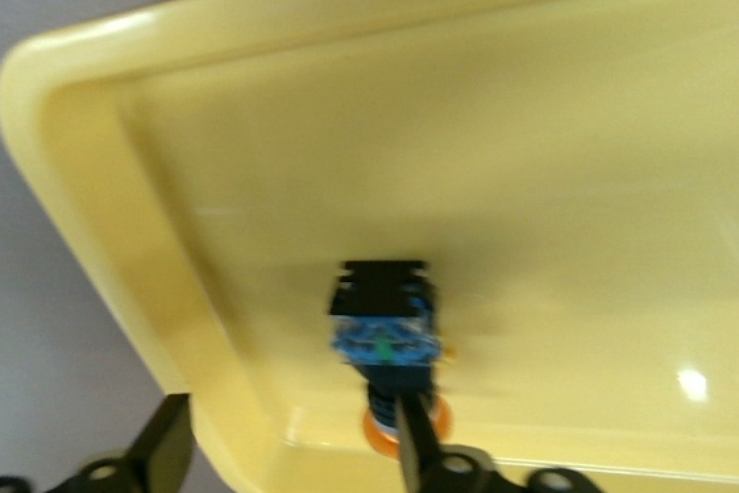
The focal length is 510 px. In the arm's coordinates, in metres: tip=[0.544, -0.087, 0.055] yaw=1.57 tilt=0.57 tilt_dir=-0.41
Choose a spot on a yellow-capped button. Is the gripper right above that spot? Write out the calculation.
Yellow-capped button: pixel (386, 328)
Where the gripper would land: (333, 291)
Offset right in the picture ≈ 0.025 m
Offset up in the picture ≈ 0.014 m (measured in the arm's xy plane; from this camera angle, the point appears below the landing spot)
Picture right, in the arm's axes = (cos(yaw), sin(yaw)) = (cos(1.57), sin(1.57)) = (0.001, 1.000)
Picture up, in the arm's axes = (-sin(yaw), cos(yaw)) = (-1.000, 0.001)
Move = offset right × picture right + offset up × picture up = 0.025 × (0.001, 1.000) + 0.014 × (-1.000, 0.001) = (-0.014, 0.025) m
New position = tip + move = (0.544, -0.087) + (-0.014, 0.025) = (0.530, -0.062) m
Length of the move = √((-0.014)² + 0.025²) = 0.029 m
Lined up (within 0.02 m)? 0.029 ≥ 0.02, so no
